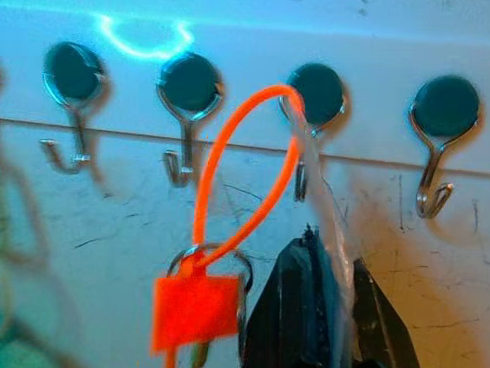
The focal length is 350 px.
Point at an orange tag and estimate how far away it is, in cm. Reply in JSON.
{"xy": [195, 307], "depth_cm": 9.5}
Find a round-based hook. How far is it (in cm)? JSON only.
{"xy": [444, 112], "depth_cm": 11.9}
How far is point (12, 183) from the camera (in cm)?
14.4
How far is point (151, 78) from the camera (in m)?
0.131
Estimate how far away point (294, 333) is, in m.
0.072
